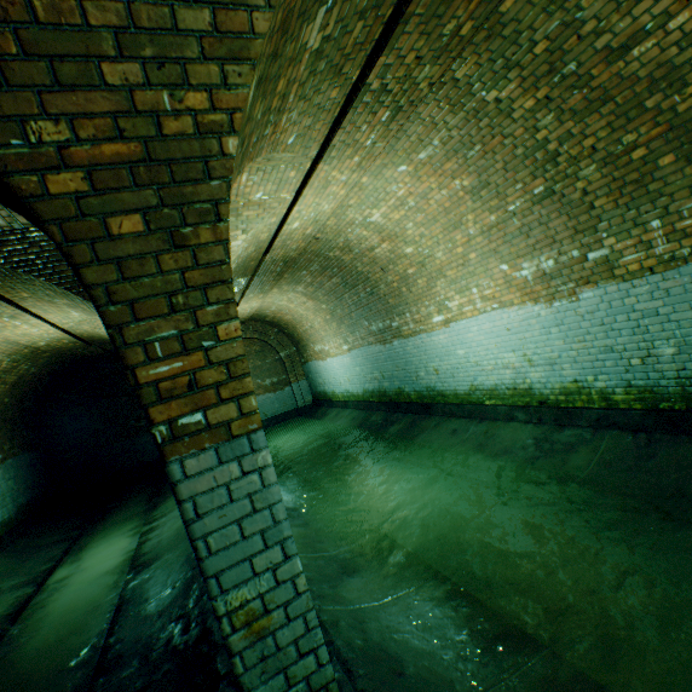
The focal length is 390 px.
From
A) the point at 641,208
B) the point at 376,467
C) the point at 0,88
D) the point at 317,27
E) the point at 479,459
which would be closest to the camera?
the point at 0,88

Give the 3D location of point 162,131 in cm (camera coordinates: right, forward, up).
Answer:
(-78, 166, 92)

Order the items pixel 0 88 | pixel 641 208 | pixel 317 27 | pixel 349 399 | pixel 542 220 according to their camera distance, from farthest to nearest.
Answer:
pixel 349 399
pixel 542 220
pixel 641 208
pixel 317 27
pixel 0 88

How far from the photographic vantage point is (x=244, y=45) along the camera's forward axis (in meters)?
1.67

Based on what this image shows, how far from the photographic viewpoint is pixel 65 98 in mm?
1480

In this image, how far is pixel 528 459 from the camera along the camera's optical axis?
5593 millimetres

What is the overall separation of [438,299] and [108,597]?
734 cm

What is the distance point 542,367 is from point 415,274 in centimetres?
300

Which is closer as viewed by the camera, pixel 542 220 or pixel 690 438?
pixel 690 438

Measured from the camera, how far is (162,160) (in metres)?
1.69

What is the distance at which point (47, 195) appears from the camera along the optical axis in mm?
1544

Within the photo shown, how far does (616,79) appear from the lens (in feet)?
11.5

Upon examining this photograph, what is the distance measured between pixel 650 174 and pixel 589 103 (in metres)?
0.95

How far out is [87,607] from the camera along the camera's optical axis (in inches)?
229

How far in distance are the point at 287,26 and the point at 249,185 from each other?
9.88 ft

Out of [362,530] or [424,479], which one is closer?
[362,530]

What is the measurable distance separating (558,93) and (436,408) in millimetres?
6174

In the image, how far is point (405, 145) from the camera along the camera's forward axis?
194 inches

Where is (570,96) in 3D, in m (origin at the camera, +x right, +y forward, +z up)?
(2.24, 3.80, 2.49)

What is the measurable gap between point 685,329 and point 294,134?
457cm

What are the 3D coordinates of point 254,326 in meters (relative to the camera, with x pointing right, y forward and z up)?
(-3.91, 16.66, 0.87)

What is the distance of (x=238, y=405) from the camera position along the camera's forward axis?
6.21 ft

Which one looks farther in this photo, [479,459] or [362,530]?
[479,459]
